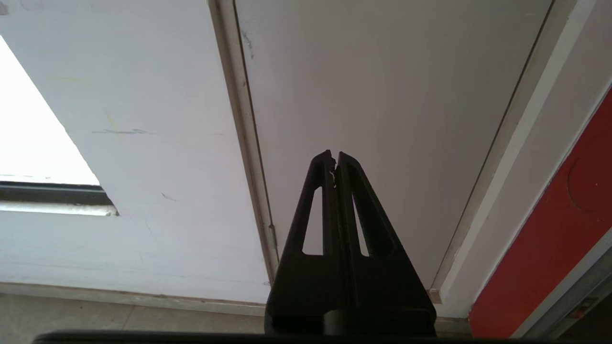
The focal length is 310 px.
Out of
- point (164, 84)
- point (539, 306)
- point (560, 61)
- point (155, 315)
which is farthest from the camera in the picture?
point (155, 315)

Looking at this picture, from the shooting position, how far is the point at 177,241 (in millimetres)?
938

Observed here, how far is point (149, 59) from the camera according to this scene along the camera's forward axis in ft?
1.861

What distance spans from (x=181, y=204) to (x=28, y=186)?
21.45 inches

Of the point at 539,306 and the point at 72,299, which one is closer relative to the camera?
the point at 539,306

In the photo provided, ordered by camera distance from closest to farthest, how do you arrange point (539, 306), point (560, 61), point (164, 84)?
1. point (560, 61)
2. point (164, 84)
3. point (539, 306)

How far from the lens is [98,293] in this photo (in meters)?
1.235

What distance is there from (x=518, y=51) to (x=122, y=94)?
2.401 ft

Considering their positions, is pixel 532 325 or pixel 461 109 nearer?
pixel 461 109

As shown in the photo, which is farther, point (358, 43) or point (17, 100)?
point (17, 100)

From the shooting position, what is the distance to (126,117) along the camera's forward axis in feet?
2.156

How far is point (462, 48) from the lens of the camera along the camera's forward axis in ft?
1.734

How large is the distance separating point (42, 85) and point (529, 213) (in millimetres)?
1076

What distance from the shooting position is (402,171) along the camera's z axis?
28.11 inches

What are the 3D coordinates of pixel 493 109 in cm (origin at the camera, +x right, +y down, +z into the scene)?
(35.3, -12.7, 59.4)

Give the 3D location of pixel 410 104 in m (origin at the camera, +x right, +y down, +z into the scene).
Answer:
(0.199, -0.138, 0.604)

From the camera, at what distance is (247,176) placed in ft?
2.422

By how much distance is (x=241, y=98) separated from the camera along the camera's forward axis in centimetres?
63.3

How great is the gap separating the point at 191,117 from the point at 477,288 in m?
0.922

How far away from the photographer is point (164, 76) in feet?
1.931

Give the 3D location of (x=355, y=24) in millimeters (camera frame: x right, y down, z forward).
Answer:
(79, -253, 521)

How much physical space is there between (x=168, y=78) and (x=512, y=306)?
935 mm

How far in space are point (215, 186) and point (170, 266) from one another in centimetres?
46.0
